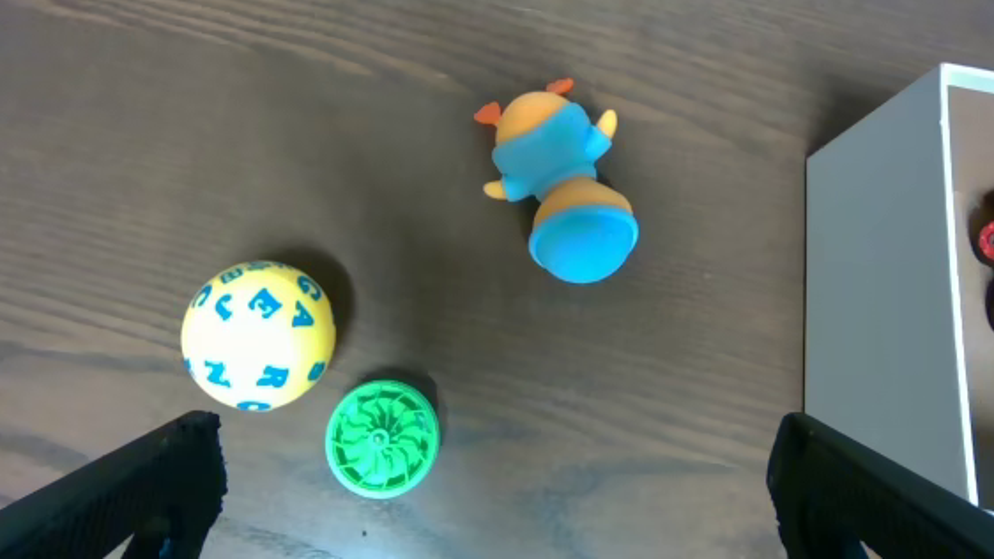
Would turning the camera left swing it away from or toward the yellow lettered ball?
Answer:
toward
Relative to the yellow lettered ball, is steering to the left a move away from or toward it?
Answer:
toward
